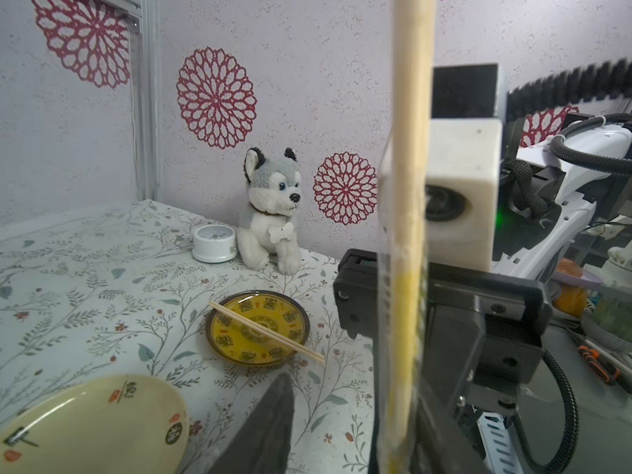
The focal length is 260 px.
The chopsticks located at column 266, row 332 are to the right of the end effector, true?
nope
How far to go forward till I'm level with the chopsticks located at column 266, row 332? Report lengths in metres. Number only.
0.230
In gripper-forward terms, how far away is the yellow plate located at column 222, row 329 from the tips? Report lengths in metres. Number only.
0.239
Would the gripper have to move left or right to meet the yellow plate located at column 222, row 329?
left
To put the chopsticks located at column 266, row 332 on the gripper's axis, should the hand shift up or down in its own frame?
down
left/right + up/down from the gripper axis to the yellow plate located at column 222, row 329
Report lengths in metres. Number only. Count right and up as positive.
(-0.200, -0.216)
